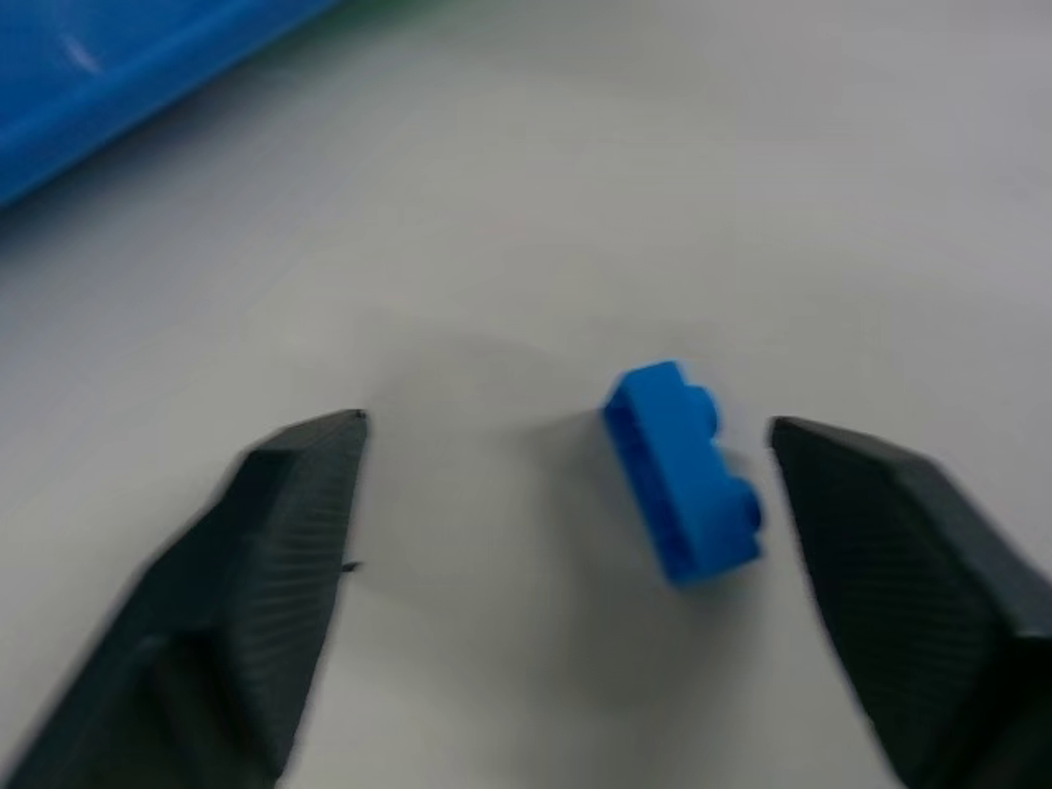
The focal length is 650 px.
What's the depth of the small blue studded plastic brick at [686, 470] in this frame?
Its depth is about 3.7in.

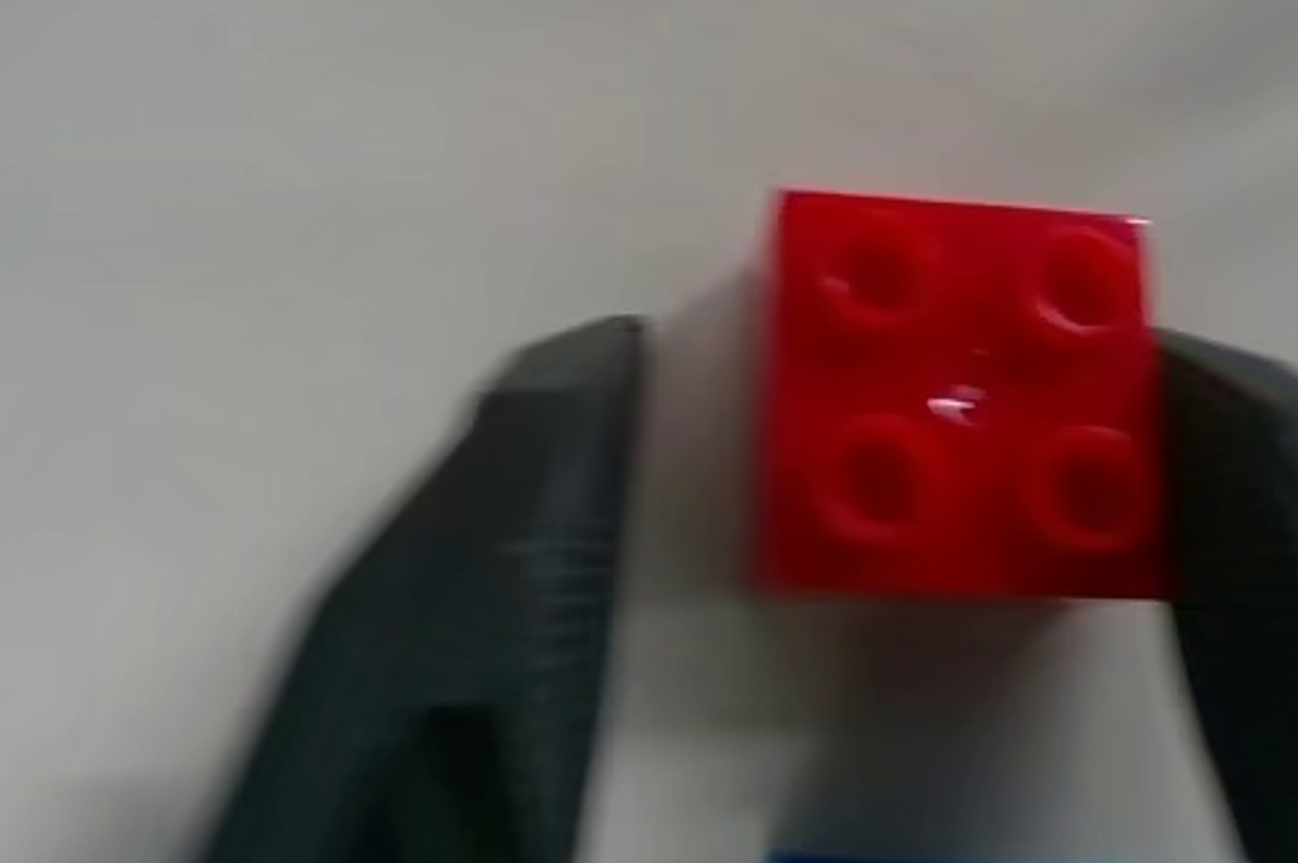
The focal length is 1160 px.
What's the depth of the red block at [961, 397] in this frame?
Its depth is about 3.6in.

